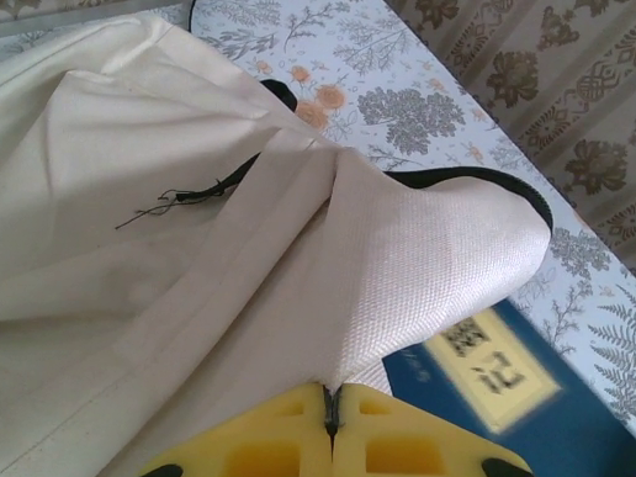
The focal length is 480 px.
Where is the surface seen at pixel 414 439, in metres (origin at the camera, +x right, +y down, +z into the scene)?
(0.014, 0.030, 0.071)

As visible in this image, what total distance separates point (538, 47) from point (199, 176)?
410 mm

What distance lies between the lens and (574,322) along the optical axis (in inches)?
17.50

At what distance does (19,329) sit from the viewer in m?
0.288

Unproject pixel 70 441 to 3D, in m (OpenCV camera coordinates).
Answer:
(-0.118, 0.097, 0.230)

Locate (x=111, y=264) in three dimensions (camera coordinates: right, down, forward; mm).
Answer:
(-131, 16, 306)

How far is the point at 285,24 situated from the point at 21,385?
1.361ft

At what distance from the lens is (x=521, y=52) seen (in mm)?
542

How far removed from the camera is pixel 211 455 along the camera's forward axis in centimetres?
6.7

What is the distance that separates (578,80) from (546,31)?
0.064 metres

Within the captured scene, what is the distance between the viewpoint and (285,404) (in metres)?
0.082

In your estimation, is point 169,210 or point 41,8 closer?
point 169,210

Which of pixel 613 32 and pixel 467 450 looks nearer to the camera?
pixel 467 450

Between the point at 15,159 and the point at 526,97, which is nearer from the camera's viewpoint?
the point at 15,159

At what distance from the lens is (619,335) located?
45.4cm

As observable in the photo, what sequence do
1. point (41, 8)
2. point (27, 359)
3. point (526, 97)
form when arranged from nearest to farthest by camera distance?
1. point (27, 359)
2. point (41, 8)
3. point (526, 97)

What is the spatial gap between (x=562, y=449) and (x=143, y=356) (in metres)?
0.196

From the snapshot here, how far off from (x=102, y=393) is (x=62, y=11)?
14.76 inches

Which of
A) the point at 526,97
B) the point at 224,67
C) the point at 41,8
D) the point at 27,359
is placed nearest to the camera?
the point at 27,359

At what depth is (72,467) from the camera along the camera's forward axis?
22.8 cm

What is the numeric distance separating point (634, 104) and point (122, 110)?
0.479 m

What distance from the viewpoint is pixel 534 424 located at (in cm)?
17.8

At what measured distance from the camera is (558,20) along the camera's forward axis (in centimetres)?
49.6
